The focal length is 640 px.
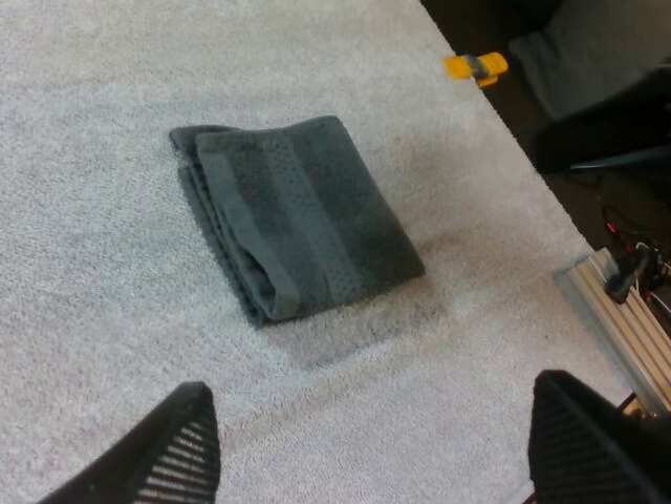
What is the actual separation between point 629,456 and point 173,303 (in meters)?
0.327

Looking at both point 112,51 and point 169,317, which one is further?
point 112,51

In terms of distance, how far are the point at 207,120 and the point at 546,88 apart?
2.900ft

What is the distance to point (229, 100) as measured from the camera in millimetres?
480

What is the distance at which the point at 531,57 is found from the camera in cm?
118.5

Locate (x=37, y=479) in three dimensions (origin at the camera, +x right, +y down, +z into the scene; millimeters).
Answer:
(-143, 99, 295)

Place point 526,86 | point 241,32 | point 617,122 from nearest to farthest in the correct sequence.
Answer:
point 617,122 < point 241,32 < point 526,86

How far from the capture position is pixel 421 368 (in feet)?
1.474

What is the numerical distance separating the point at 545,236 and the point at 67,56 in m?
0.433

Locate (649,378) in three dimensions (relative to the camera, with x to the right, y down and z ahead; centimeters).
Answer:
(26.0, 9.9, 55.6)

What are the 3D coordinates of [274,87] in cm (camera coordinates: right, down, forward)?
(-6.0, -14.1, 51.4)

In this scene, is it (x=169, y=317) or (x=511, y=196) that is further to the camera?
(x=511, y=196)

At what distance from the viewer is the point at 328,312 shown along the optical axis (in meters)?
0.430

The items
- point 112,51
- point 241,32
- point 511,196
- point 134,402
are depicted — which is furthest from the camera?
point 511,196

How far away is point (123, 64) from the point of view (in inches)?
17.47

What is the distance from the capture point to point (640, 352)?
566 mm

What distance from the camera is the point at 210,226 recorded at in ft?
1.360

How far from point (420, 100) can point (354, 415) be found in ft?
1.117

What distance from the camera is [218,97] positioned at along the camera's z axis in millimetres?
476

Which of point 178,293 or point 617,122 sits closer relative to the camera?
point 617,122

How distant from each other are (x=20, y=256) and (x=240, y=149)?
16.3 centimetres

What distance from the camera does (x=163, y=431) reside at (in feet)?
0.323

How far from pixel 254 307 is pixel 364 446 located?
0.110m
